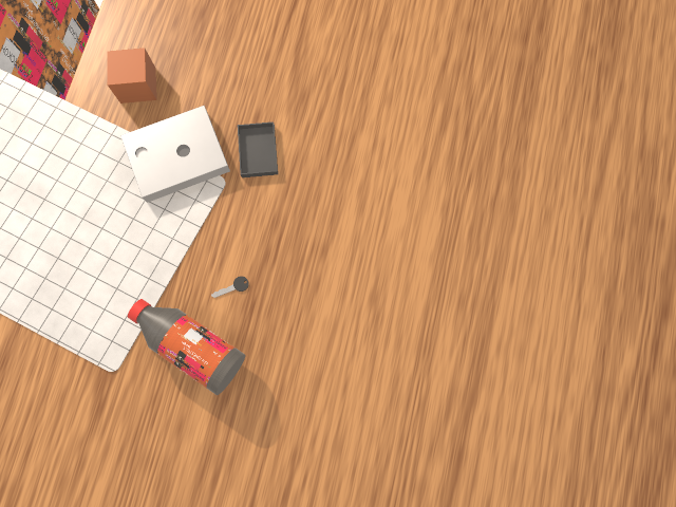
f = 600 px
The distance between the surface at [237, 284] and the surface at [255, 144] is 0.21 m.
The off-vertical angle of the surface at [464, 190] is 90 degrees.
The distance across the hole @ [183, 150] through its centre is 0.02 m.
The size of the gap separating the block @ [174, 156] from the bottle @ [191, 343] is 0.14 m.
